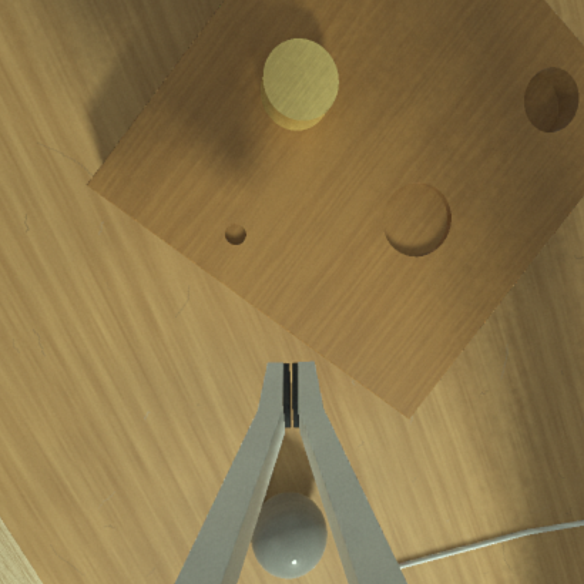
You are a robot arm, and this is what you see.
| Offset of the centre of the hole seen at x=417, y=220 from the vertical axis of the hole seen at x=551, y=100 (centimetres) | 9 |
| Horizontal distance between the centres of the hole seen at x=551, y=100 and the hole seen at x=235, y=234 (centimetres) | 17 |
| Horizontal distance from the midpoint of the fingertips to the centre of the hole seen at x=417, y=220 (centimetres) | 9 |
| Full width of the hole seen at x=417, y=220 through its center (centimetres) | 4 |
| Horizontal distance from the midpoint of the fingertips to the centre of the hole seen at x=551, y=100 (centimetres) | 18 |
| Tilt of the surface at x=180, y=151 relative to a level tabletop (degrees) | 0 |
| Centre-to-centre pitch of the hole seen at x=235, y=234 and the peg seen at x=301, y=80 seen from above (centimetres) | 7 |
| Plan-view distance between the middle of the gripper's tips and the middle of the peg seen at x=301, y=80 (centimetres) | 11 |
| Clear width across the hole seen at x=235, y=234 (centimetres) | 1 |
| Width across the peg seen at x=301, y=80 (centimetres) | 3 |
